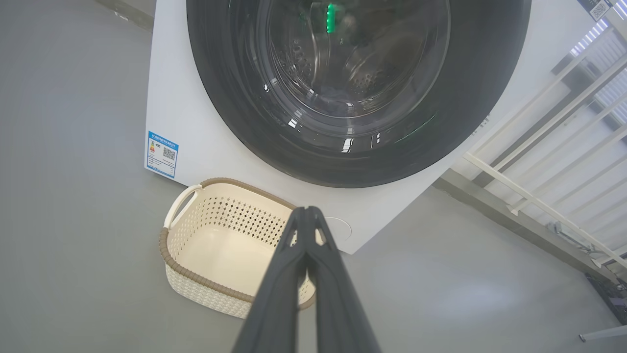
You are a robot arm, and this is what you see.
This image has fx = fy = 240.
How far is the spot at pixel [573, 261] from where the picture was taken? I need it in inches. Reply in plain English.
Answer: About 54.8 inches from the camera.
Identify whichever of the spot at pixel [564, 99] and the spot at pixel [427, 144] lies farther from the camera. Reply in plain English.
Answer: The spot at pixel [564, 99] lies farther out.
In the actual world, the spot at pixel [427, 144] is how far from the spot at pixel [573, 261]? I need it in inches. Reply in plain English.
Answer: Roughly 72.5 inches.
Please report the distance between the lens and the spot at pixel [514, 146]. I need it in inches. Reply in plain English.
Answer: Approximately 52.8 inches.
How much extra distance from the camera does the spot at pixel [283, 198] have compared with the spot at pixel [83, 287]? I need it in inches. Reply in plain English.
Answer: Depth difference is 7.9 inches.
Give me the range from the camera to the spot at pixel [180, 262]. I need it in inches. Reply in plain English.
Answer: Depth: 18.1 inches.
